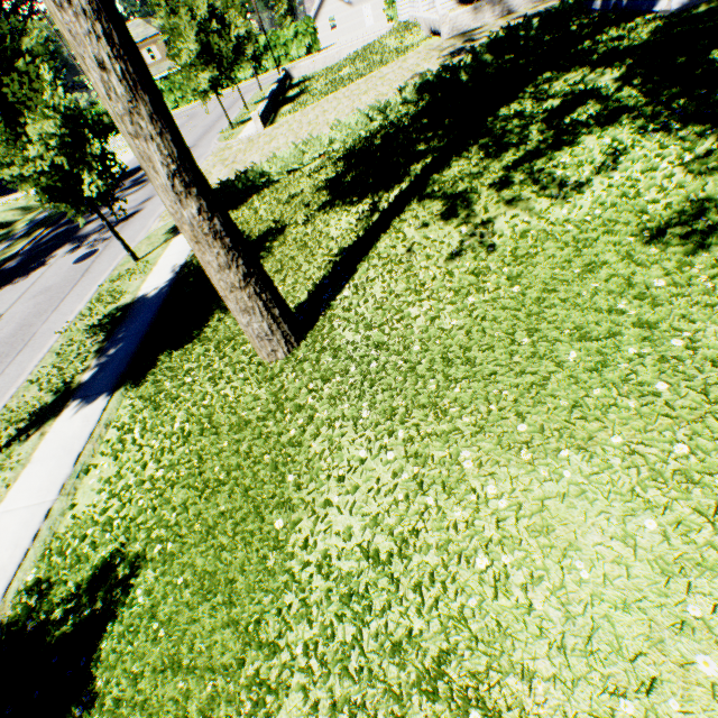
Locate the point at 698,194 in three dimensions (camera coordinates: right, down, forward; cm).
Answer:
(405, -196, 428)

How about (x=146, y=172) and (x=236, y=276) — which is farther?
(x=236, y=276)

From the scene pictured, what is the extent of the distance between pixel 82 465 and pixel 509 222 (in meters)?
7.77

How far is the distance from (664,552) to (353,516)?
94.7 inches

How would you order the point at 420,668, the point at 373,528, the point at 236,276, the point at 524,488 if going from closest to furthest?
the point at 420,668 → the point at 524,488 → the point at 373,528 → the point at 236,276

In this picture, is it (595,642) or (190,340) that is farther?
(190,340)

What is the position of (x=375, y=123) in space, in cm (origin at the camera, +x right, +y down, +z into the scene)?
(54, -773, 1181)

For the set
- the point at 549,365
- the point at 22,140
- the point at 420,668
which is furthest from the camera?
the point at 22,140

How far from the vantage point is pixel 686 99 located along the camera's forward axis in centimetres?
570

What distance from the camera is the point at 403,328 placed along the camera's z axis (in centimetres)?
487

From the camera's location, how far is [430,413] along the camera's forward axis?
12.9ft

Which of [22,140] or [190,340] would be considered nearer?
[190,340]

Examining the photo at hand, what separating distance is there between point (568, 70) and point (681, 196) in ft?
20.4

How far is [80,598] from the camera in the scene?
4.21m

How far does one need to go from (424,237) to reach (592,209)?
241cm

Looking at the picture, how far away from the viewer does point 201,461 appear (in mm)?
4895

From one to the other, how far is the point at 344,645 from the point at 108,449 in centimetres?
519

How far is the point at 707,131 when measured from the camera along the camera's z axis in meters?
4.92

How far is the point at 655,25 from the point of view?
8305 mm

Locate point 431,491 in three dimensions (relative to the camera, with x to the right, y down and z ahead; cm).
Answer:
(68, 125, 337)

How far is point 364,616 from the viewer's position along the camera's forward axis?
114 inches

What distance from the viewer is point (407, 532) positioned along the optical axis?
315 cm

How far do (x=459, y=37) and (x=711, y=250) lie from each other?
20.0 meters
